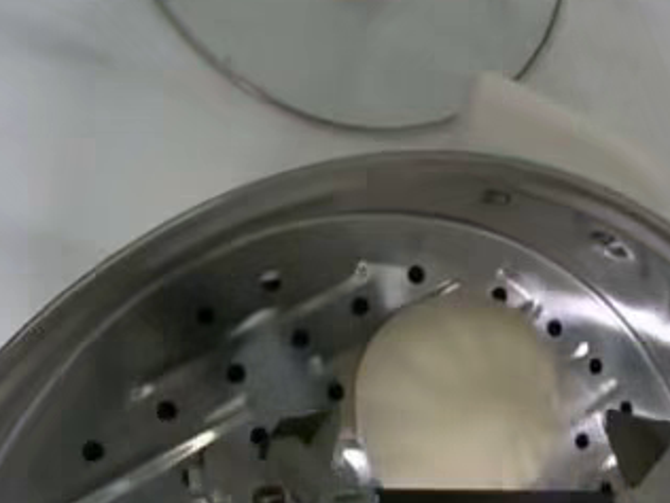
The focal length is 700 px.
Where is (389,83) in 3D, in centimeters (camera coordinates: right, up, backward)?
(3.4, 10.2, -42.5)

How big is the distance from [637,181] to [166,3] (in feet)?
1.045

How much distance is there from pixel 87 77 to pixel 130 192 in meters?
0.065

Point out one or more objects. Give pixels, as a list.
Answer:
- baozi (456,391)

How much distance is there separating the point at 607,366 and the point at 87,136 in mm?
290

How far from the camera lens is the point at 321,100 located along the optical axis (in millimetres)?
415

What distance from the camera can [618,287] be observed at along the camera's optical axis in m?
0.241

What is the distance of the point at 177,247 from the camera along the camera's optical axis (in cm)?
22.4

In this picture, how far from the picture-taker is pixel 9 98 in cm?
38.6

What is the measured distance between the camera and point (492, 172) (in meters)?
0.238

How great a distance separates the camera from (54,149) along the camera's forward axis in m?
0.387

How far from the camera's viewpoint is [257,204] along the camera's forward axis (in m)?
0.231

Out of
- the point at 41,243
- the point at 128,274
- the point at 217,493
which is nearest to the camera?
the point at 217,493

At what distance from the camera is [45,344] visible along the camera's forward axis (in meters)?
0.203

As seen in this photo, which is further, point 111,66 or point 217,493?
point 111,66

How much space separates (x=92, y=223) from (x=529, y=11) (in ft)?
0.981

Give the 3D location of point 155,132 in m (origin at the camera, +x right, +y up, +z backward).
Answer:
(-0.095, 0.065, -0.398)

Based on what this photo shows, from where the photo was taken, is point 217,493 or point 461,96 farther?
point 461,96
